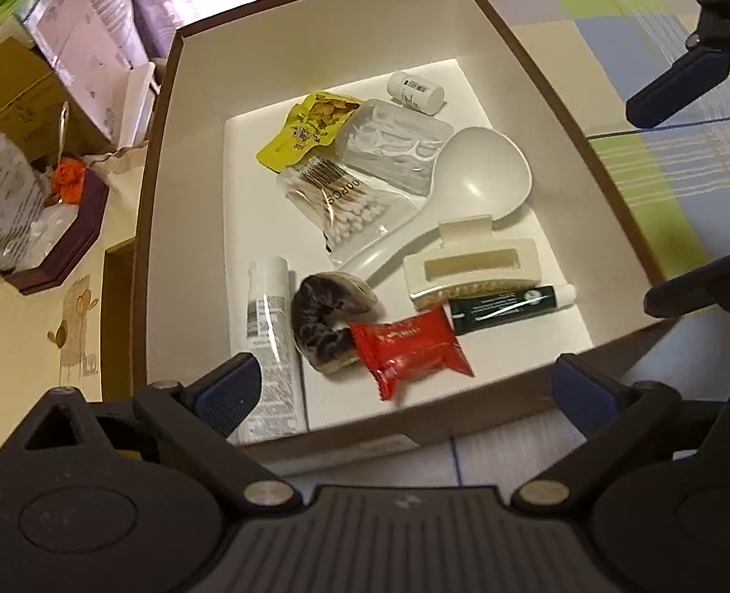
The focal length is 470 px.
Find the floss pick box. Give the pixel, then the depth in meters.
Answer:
[398, 141], 0.349 meters

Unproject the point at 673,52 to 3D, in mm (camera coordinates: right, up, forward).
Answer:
(328, 253, 369)

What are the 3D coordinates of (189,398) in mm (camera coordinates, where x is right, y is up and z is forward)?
(-41, -24, 102)

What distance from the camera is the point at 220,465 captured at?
72 millimetres

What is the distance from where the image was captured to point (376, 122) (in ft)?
1.174

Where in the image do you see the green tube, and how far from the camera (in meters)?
[509,305], 0.292 meters

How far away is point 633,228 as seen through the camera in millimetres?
185

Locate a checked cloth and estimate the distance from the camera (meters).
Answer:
(658,50), 0.373 meters

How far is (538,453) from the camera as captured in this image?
25.8 centimetres

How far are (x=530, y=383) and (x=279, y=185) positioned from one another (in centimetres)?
25.3

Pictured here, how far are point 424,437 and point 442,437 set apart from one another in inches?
1.01

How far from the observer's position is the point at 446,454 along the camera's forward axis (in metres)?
0.269

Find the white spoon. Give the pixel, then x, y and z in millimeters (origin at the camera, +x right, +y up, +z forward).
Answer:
(480, 175), at (84, 87, 325)

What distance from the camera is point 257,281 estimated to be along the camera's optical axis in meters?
0.316

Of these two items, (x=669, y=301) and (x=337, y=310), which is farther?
(x=337, y=310)

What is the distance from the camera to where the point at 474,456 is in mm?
266

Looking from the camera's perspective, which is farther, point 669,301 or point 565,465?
point 669,301

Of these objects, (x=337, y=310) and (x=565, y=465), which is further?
(x=337, y=310)

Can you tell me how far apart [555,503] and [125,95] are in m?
1.350

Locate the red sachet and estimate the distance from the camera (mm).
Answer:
(410,353), 273 mm

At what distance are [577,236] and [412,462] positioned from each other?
167 millimetres

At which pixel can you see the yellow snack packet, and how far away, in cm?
(307,129), 37.5 cm

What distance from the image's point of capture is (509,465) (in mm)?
259
